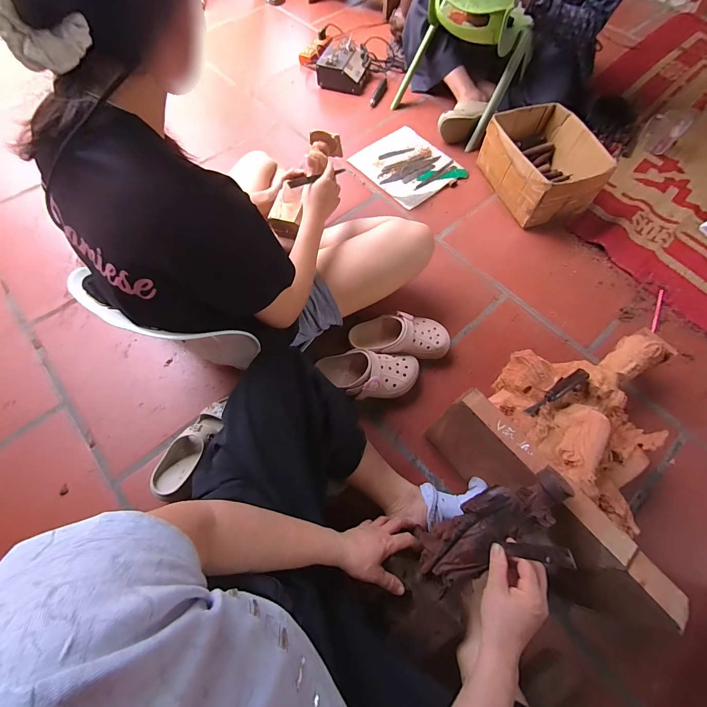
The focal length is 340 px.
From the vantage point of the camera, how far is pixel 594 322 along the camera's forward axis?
0.932 metres

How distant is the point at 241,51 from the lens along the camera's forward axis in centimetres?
149.8

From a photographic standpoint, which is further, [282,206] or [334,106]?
[334,106]

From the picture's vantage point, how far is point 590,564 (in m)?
0.530

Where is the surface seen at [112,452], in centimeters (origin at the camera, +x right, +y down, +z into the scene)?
(-53.6, 22.0, 75.5)

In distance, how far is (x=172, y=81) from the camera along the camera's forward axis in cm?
45.2

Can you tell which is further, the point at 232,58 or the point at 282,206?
the point at 232,58

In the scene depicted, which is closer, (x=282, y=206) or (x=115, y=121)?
(x=115, y=121)

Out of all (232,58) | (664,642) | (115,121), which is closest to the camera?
(115,121)

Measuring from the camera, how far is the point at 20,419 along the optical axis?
2.591ft

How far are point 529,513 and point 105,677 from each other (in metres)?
0.504

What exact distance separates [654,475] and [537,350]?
1.154 ft

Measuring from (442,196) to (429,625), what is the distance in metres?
1.115

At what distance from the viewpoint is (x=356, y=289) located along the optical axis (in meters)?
0.794

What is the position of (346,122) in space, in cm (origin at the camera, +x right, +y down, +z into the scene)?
(-2.7, -88.3, 129.6)

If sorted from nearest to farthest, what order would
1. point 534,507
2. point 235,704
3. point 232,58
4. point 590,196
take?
point 235,704
point 534,507
point 590,196
point 232,58

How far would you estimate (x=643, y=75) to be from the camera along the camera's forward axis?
4.656ft

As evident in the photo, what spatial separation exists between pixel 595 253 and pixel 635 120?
70.3 centimetres

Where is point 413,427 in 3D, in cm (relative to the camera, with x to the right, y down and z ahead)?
(14.3, 17.4, 79.9)

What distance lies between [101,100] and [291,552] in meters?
0.586

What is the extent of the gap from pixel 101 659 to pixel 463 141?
147.3 cm

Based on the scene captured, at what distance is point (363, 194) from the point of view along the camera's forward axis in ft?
3.694

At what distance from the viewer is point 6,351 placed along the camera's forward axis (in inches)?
34.22
